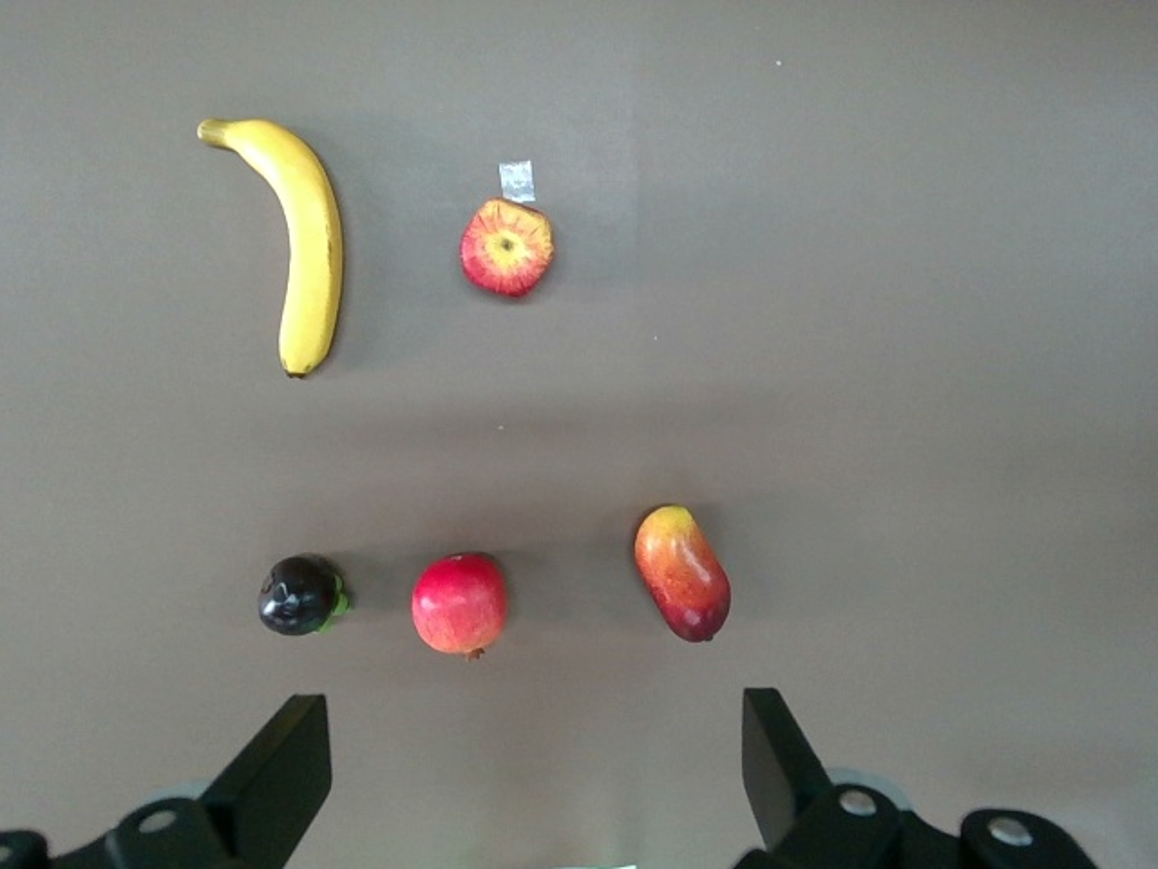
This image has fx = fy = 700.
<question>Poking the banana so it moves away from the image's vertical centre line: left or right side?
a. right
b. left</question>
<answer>a</answer>
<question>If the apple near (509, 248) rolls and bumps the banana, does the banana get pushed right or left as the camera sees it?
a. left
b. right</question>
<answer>a</answer>
